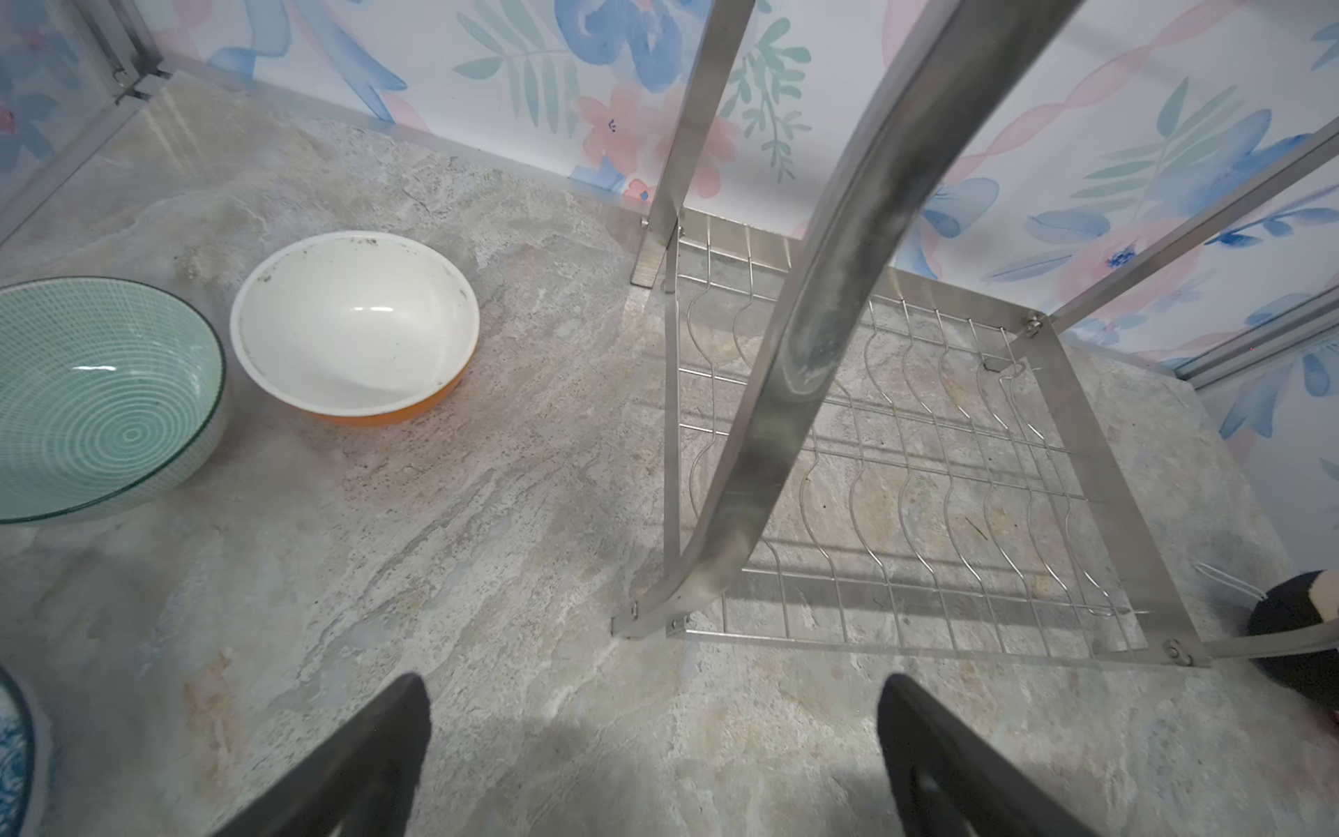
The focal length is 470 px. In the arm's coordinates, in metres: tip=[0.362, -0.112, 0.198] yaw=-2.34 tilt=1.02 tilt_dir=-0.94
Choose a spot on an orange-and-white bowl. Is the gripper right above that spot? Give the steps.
Orange-and-white bowl: at (354, 326)
Going straight down, the gripper lands at: (558, 715)
Offset right in the image ≈ -0.147 m
Offset up in the image ≈ 0.196 m
Image right, in the arm's axes = (cos(yaw), sin(yaw)) = (cos(-2.34), sin(-2.34)) = (-0.696, -0.718)
Image up, in the arm's axes = (-sin(yaw), cos(yaw)) = (0.718, -0.696)
Move = offset right · image right + offset up · image up = -0.147 · (-0.696, -0.718) + 0.196 · (0.718, -0.696) = (0.243, -0.031) m
New position = tip + move = (0.362, -0.112) + (0.243, -0.031) = (0.605, -0.143) m
Distance to move = √(0.243² + (-0.031)²) = 0.245 m
Lined up (within 0.02 m)? 0.245 ≥ 0.02, so no
